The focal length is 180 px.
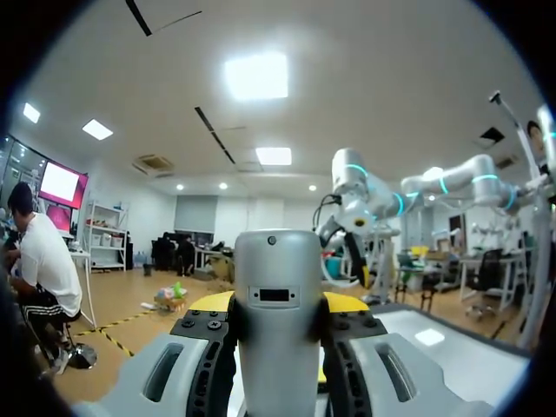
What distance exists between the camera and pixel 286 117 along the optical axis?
2221 millimetres

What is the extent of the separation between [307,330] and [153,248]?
5734 millimetres

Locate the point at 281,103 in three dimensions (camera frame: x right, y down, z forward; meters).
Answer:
(-0.019, -1.351, 1.945)

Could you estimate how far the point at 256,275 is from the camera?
8.3 centimetres

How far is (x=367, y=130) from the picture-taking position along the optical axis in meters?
2.296

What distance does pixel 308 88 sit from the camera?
1660mm

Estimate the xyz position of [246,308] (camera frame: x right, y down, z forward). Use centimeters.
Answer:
(-1.8, 4.7, 8.2)

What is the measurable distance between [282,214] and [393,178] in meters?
3.060

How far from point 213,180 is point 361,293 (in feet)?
14.342

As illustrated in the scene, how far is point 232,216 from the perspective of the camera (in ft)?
16.702

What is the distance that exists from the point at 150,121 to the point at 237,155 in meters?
1.745

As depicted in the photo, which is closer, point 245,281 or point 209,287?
point 245,281

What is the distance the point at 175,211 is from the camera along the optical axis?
16.969ft

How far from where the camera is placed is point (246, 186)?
473.9cm

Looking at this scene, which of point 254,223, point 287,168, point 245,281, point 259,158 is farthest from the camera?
point 254,223

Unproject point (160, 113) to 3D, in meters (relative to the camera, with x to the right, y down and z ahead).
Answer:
(-1.701, -1.417, 1.851)

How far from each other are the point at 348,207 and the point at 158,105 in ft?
8.627

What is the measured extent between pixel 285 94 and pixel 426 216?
4.595m

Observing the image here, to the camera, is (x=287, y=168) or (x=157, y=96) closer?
(x=157, y=96)

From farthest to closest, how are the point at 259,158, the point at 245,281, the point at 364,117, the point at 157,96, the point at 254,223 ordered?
1. the point at 254,223
2. the point at 259,158
3. the point at 364,117
4. the point at 157,96
5. the point at 245,281

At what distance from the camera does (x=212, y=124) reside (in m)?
2.306

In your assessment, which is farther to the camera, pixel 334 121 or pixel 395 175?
pixel 395 175

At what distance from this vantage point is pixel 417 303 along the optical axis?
2.179m
